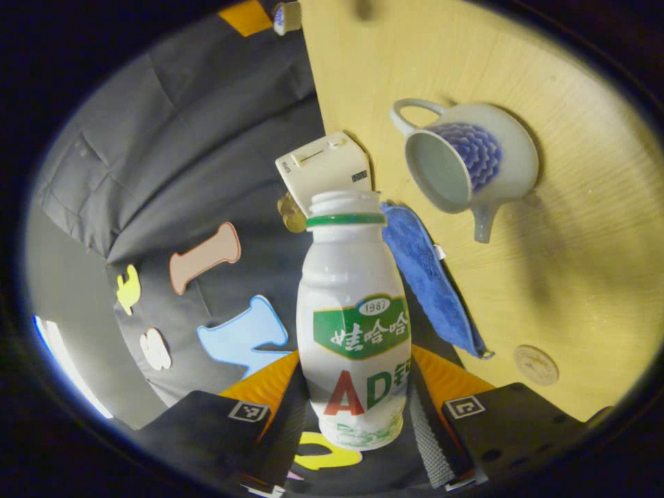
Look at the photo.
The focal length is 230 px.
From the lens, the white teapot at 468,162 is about 76 mm away.
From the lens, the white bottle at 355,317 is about 82 mm away.
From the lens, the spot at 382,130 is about 272 mm away.
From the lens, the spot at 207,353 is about 508 mm away.
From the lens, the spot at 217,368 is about 491 mm away.
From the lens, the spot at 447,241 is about 271 mm away.
